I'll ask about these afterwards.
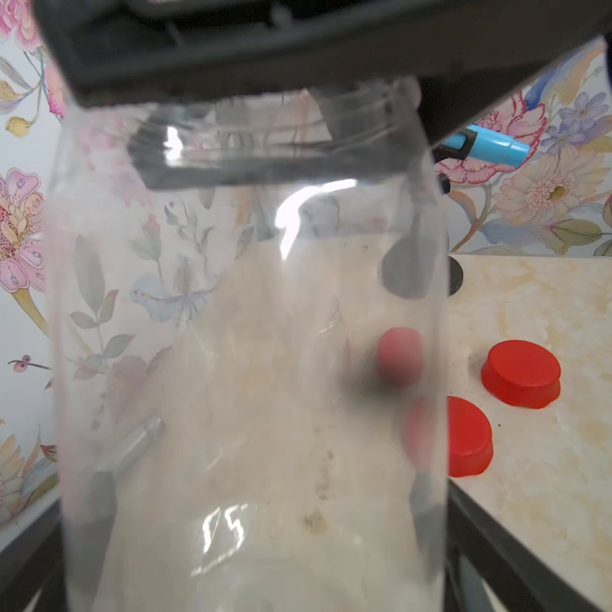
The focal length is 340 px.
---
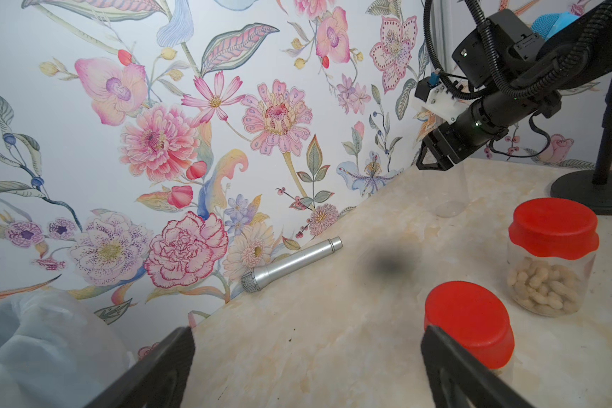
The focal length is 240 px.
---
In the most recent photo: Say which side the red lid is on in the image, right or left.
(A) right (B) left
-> (A)
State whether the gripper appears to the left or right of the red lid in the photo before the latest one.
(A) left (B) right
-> (A)
